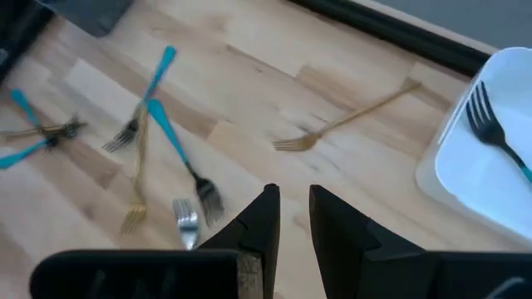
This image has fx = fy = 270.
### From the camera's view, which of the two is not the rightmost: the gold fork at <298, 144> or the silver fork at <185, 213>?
The silver fork.

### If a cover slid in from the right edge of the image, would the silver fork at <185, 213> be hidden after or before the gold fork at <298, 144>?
After.

